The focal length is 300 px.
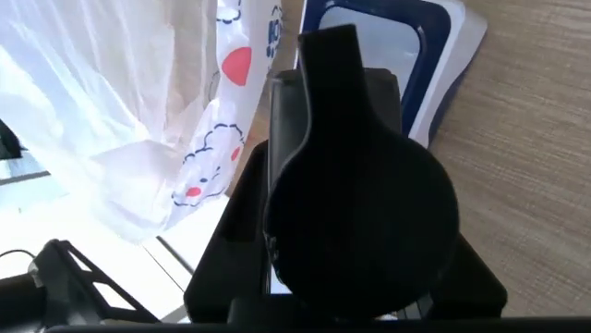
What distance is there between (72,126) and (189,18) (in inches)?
6.59

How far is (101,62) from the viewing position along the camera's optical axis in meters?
0.31

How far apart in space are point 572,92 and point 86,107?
1.221 ft

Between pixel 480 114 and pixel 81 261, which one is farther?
pixel 81 261

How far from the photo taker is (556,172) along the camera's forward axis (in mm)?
173

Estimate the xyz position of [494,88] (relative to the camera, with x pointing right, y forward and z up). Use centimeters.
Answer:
(12.3, 18.4, 4.7)

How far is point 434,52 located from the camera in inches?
5.69

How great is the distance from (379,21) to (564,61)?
0.344ft

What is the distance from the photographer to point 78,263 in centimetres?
44.4

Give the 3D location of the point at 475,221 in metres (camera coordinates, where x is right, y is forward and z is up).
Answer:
(0.123, 0.204, -0.039)

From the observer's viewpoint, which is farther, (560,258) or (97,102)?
(97,102)

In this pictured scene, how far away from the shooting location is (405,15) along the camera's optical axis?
0.472 ft

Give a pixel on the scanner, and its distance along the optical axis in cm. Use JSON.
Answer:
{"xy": [434, 46], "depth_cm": 14.3}

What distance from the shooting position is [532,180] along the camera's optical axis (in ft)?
0.59

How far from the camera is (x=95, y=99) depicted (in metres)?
0.30

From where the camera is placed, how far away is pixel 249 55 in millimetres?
197

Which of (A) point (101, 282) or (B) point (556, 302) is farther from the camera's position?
(A) point (101, 282)

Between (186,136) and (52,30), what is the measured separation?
15.4cm
